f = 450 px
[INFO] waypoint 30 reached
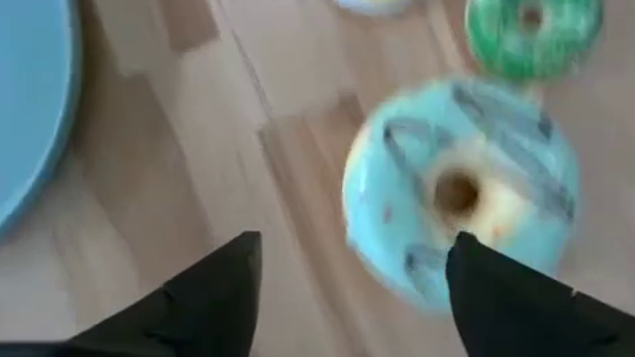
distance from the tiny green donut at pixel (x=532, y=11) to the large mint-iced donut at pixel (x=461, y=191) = 7 cm.
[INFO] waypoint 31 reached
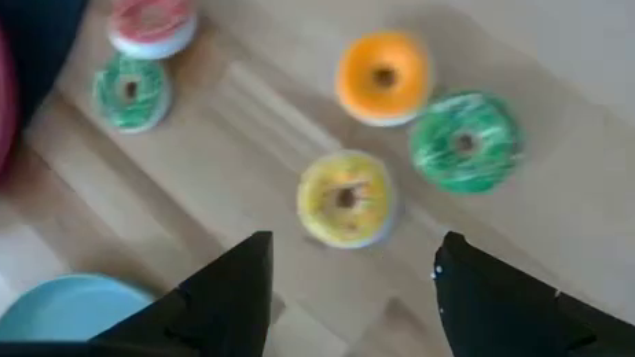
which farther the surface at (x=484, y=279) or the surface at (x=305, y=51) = The surface at (x=305, y=51).
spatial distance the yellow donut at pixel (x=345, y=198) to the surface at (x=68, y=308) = 20 cm.
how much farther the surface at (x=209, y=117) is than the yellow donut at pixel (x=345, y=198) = 4 cm.
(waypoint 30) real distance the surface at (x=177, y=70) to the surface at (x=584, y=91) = 16 cm.
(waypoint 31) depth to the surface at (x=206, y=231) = 26 cm.
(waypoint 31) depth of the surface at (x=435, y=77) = 21 cm.
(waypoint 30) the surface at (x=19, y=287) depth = 19 cm.
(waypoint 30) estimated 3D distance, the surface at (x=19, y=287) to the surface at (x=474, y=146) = 19 cm.
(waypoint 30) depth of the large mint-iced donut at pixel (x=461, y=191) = 15 cm.
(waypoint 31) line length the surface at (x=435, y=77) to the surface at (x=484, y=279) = 15 cm.
